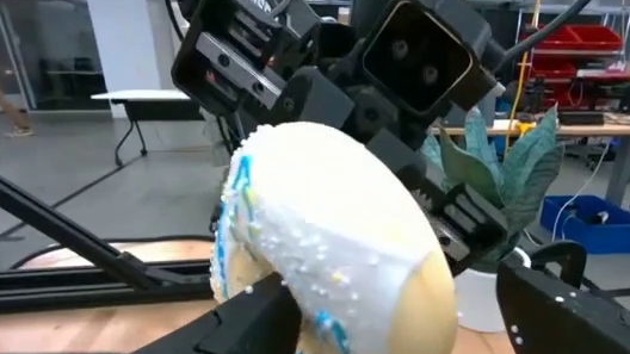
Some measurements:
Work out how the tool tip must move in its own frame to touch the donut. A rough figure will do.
0.02 m to the left, 0.02 m up, 0.02 m back
